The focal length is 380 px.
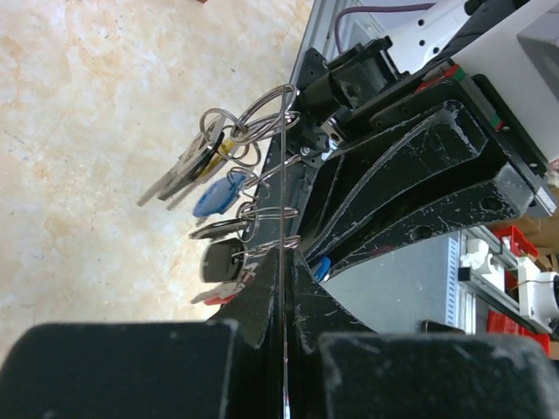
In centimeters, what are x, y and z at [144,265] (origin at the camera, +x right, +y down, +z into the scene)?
(-13.0, 5.4, 36.4)

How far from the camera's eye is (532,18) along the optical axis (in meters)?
0.121

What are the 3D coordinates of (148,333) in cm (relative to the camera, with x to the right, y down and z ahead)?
(-1.2, 1.1, 3.4)

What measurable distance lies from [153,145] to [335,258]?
0.916ft

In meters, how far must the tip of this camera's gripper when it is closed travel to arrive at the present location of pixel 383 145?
0.070

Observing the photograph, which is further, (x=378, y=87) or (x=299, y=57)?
(x=299, y=57)

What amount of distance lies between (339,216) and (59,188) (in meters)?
0.269

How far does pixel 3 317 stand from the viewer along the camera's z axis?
287 millimetres

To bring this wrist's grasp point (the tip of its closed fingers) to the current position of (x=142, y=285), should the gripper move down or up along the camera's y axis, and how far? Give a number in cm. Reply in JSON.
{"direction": "down", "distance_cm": 5.3}

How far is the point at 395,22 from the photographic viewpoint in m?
0.434

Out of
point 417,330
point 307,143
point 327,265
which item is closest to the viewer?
point 327,265

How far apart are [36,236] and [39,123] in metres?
0.099

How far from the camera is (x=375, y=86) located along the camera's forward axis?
18.06 inches

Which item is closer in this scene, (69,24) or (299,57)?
(69,24)

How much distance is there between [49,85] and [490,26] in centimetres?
35.1

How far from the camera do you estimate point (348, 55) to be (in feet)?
1.491

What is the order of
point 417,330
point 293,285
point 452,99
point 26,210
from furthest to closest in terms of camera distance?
point 417,330
point 26,210
point 452,99
point 293,285

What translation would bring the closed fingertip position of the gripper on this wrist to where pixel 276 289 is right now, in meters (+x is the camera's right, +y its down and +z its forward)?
(-0.003, 0.002, -0.047)

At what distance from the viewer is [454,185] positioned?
6.03 inches

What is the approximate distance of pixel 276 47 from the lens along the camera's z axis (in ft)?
1.813

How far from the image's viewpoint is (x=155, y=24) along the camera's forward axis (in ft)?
1.397

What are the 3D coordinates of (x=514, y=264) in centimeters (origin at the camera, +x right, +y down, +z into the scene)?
(58.6, 13.6, 92.2)

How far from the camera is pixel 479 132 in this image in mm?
138

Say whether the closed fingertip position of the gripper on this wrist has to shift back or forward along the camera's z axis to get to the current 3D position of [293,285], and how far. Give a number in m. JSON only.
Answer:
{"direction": "back", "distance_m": 0.045}

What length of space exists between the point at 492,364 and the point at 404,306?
2.091 feet

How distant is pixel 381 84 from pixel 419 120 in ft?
1.103

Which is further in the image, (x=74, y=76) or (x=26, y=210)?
(x=74, y=76)
